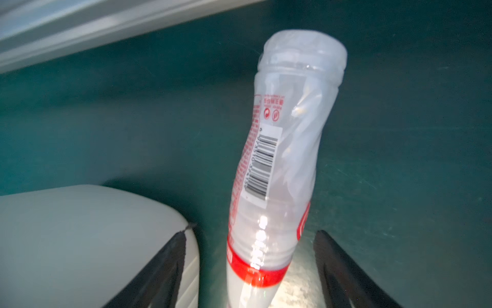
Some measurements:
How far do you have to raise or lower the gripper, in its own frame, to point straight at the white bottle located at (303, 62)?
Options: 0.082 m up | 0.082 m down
0.082 m up
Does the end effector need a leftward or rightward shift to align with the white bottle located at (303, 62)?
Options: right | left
right
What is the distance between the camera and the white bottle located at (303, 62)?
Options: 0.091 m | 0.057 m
0.091 m
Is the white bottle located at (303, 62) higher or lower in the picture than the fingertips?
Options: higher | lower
higher
